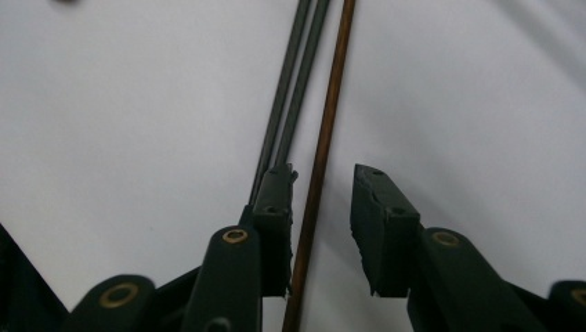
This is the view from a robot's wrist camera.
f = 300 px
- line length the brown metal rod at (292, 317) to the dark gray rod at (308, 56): 10.8 cm
